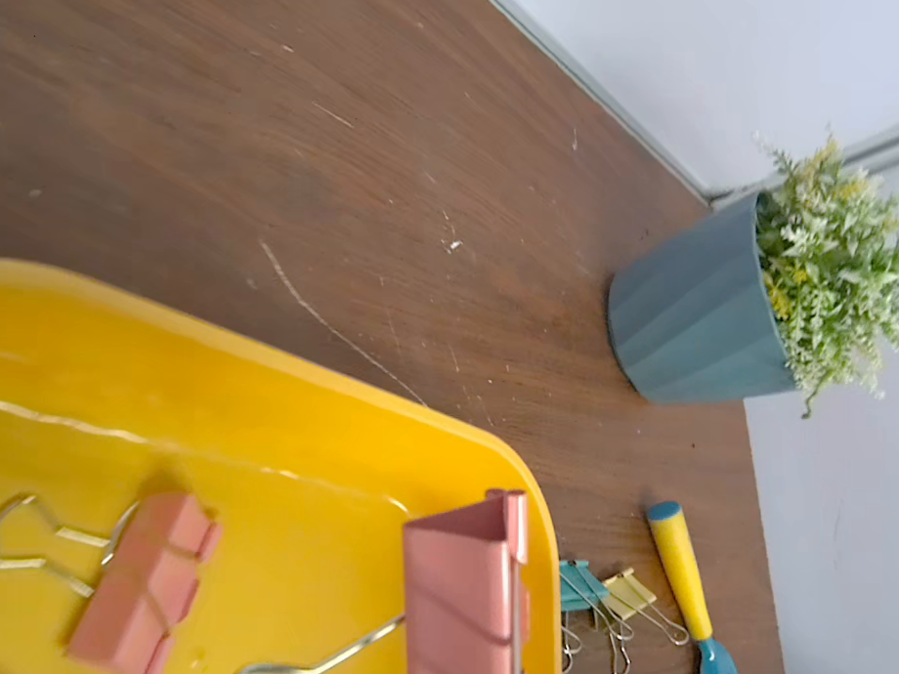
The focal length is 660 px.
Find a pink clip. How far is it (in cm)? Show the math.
Position in the image: (139, 604)
Endpoints: (107, 564), (192, 604)
Size in pixels = √((192 − 107)² + (604 − 564)²) = 94 px
True size ≈ 2.9 cm
Depth = focal length × true size ÷ size in pixels = 660 × 2.9 ÷ 94 = 20.4 cm
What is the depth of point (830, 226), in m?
0.417
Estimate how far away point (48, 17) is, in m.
0.235
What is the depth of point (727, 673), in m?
0.515
